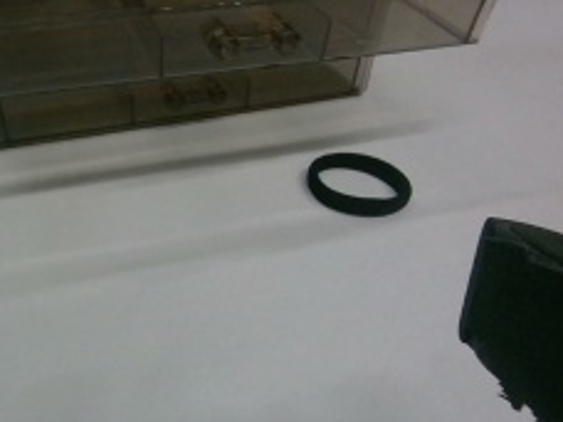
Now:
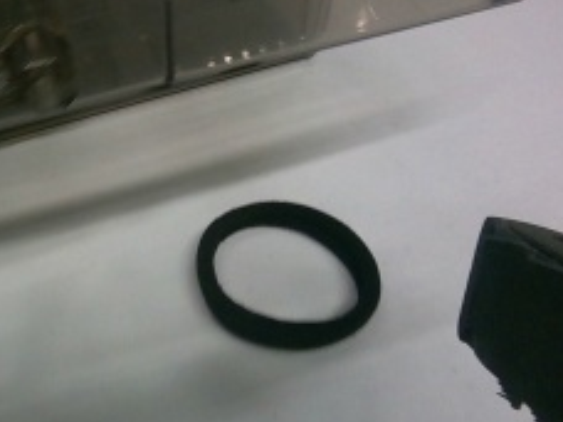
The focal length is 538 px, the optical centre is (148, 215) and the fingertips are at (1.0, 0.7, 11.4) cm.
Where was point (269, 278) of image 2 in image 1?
[349, 184]
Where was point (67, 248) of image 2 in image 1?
[228, 171]
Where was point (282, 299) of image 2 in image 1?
[358, 191]
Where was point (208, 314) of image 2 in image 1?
[315, 198]
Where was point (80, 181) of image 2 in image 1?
[228, 144]
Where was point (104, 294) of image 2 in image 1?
[254, 190]
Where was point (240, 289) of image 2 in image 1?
[334, 186]
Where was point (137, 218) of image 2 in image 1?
[267, 159]
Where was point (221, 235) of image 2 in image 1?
[319, 167]
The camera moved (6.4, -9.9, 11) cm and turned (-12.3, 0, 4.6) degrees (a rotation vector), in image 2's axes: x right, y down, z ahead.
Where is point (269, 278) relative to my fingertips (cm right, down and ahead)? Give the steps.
In image 1: (349, 184)
Lens distortion: small
Corrected for the turn = (349, 184) rotated by (12.3, 0, -4.6) degrees = (349, 48)
Disparity in y = 48 − 278 = -230 px
Pixels from centre = 48 − 215 = -167 px
Depth = (focal length × move down − pixels from centre × move ahead) ÷ disparity = (538 × (-9.9) − (-167) × 11) ÷ (-230) = (-5326.2 − (-1837)) ÷ (-230) = -3489.2 ÷ (-230) = 15.2 cm
Right of the camera = (x − centre x) × depth ÷ focal length = (269 − 148) × 15.2 ÷ 538 = 3.4 cm
Down from the camera = (y − centre y) × depth ÷ focal length = (278 − 215) × 15.2 ÷ 538 = 1.8 cm
From the fingertips = (right, down, depth) − fingertips = (3.4, 1.8, 15.2) − (1.0, 0.7, 11.4) = (2.4, 1.1, 3.8) cm
Is that point where the fingertips would close? no
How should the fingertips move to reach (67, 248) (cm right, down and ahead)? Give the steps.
In image 1: (228, 171)
Lens distortion: small
Corrected for the turn = (228, 171) rotated by (12.3, 0, -4.6) degrees = (223, 44)
Disparity in y = 44 − 248 = -204 px
Pixels from centre = 44 − 215 = -171 px
Depth = (focal length × move down − pixels from centre × move ahead) ÷ disparity = (538 × (-9.9) − (-171) × 11) ÷ (-204) = (-5326.2 − (-1881)) ÷ (-204) = -3445.2 ÷ (-204) = 16.9 cm
Right of the camera = (x − centre x) × depth ÷ focal length = (67 − 148) × 16.9 ÷ 538 = -2.5 cm
Down from the camera = (y − centre y) × depth ÷ focal length = (248 − 215) × 16.9 ÷ 538 = 1.0 cm
From the fingertips = (right, down, depth) − fingertips = (-2.5, 1.0, 16.9) − (1.0, 0.7, 11.4) = (-3.5, 0.3, 5.5) cm
Is that point where the fingertips would close? no
